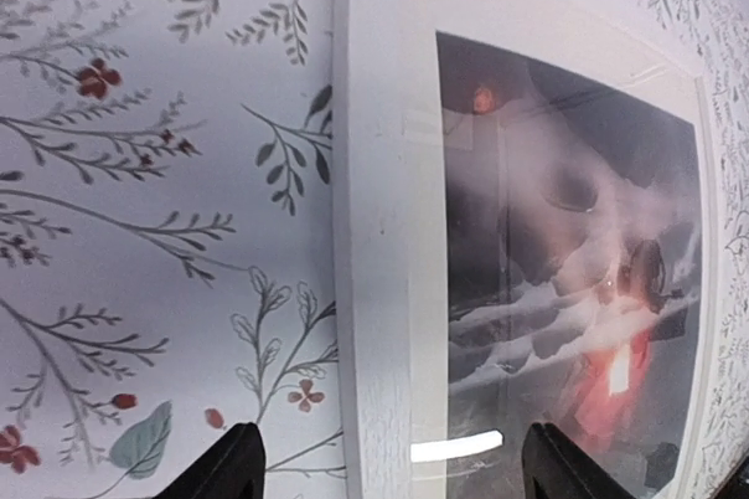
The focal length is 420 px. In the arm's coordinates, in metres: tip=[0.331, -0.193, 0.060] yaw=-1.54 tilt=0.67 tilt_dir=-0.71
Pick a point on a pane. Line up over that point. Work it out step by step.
Pane: pixel (574, 240)
Where the gripper would land: (323, 385)
Error right in the image ≈ 0.122 m
Error up in the image ≈ 0.052 m
Image right, in the arm's axes = (cos(yaw), sin(yaw)) = (cos(-1.54), sin(-1.54)) = (0.031, -1.000)
Image up, in the arm's axes = (-sin(yaw), cos(yaw)) = (1.000, 0.031)
Move = error right × image right + error up × image up = 0.122 × (0.031, -1.000) + 0.052 × (1.000, 0.031) = (0.056, -0.120) m
Target = tip + move = (0.331, -0.193) + (0.056, -0.120) = (0.387, -0.313) m
Length of the move = √(0.056² + (-0.120)²) = 0.132 m
Already lined up (within 0.02 m)? 0.132 ≥ 0.02, so no
